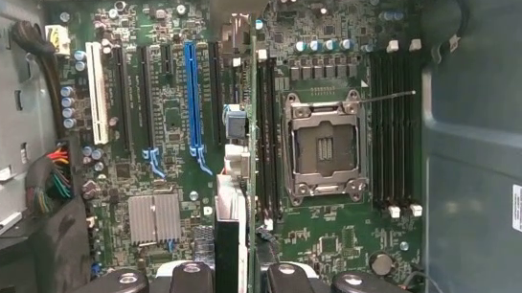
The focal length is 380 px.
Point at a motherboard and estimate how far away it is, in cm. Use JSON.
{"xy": [297, 98], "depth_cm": 33.5}
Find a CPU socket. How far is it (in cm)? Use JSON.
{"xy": [321, 146], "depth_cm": 33.9}
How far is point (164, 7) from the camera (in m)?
0.325
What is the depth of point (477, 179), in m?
0.279
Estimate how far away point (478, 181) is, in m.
0.278
